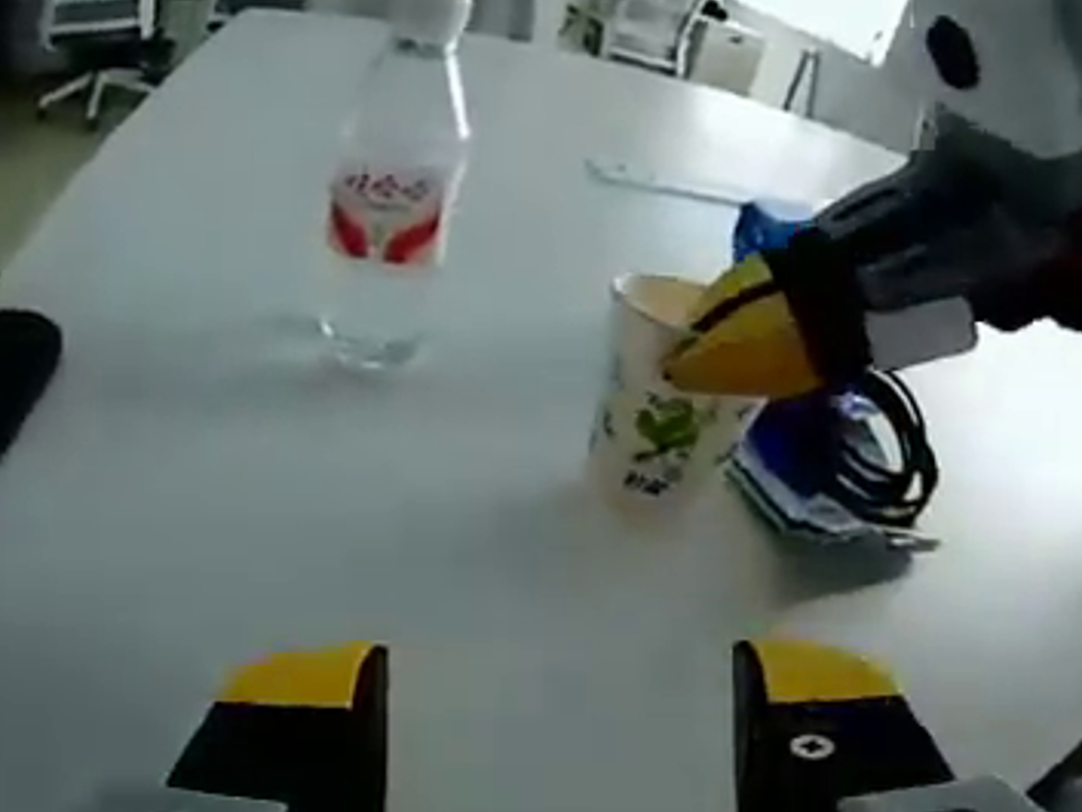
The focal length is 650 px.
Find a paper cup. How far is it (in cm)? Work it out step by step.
Location: (660, 439)
Opposite edges: (608, 385), (754, 407)
Size in pixels = √((754 - 608)² + (407 - 385)²) = 148 px
Actual size ≈ 5.2 cm
Distance = focal length · actual size / size in pixels = 650 · 5.2 / 148 = 22.8 cm
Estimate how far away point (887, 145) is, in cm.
161.5
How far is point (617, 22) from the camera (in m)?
3.088
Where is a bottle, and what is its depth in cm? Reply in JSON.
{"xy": [403, 157], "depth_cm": 23.4}
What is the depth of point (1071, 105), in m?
0.119
